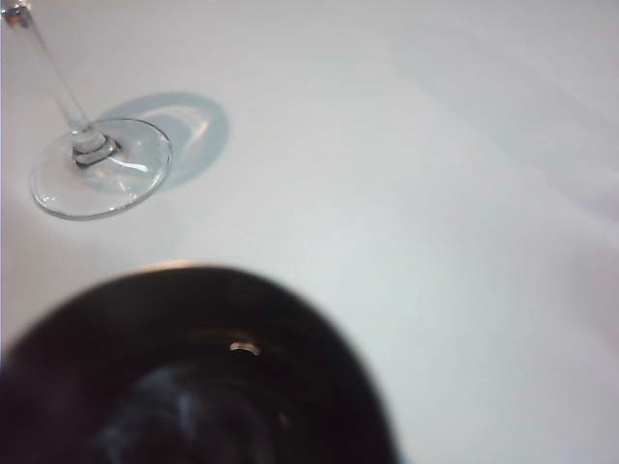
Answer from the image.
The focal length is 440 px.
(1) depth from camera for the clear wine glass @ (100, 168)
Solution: ~22.9 centimetres
